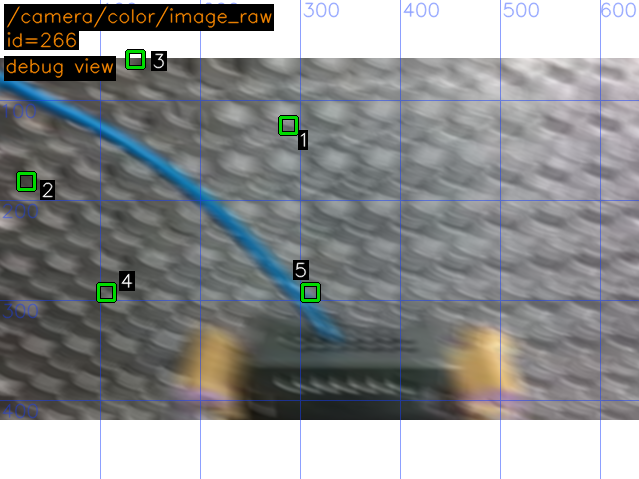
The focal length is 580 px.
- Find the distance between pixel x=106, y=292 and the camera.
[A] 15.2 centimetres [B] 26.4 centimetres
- B
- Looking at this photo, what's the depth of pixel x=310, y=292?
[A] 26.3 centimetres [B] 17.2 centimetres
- A
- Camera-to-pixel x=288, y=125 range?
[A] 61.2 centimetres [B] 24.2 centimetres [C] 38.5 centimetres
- B
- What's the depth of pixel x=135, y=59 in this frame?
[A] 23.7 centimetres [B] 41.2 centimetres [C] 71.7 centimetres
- A
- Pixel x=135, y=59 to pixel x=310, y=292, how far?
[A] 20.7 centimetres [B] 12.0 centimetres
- B
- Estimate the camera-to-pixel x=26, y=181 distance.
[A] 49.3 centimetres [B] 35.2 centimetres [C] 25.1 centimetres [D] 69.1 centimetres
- C
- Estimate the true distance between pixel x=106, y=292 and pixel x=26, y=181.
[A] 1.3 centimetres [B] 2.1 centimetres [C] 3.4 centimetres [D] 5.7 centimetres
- D
